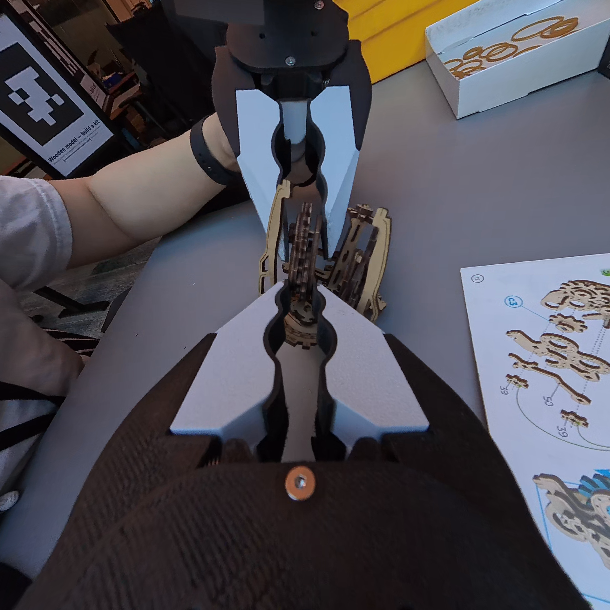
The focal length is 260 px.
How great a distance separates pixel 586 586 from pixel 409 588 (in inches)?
4.12

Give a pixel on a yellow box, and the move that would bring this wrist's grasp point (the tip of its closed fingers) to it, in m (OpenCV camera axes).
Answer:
[396,33], offset (0.120, -0.340, 0.179)

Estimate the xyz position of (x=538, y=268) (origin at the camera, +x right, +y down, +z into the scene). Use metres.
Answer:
(0.136, -0.021, 0.149)

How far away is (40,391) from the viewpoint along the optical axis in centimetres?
25.4

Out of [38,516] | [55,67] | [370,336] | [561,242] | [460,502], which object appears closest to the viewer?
[460,502]

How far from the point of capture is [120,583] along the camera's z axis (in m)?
0.04

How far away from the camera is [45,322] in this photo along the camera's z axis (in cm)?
212.4

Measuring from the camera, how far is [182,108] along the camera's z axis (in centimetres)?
98.9

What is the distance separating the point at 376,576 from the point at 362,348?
2.20 inches

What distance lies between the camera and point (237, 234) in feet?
0.99

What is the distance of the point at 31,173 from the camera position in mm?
1845

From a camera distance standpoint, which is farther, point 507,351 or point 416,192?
point 416,192

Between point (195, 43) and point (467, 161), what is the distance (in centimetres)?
101.4

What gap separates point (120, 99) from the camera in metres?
2.36

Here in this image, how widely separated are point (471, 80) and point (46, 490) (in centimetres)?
50.0

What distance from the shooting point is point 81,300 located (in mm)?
2097

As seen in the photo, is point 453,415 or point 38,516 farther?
point 38,516

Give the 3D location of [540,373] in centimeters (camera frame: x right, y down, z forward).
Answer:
(11.1, 3.2, 12.1)
